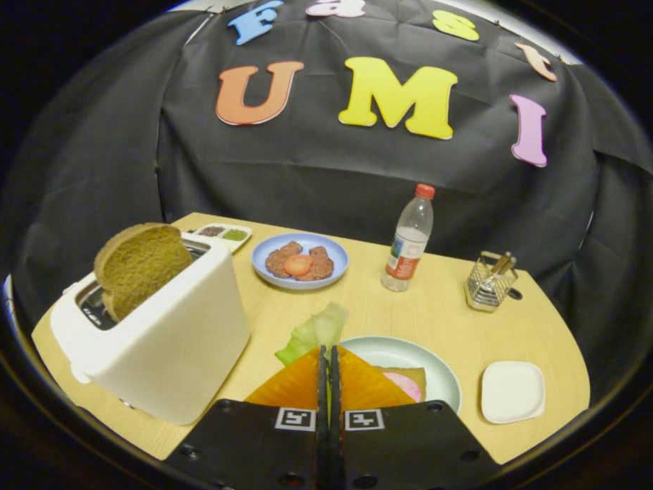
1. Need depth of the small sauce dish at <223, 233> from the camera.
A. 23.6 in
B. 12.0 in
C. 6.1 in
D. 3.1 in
A
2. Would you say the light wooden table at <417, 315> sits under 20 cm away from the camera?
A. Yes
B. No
B
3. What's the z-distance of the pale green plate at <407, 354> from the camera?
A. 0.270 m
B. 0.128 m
A
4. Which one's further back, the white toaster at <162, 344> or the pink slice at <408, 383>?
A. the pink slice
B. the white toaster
A
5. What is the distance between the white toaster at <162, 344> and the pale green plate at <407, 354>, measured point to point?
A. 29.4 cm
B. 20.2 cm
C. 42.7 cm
A
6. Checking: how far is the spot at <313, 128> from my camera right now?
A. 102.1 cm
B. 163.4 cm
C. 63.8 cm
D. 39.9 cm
C
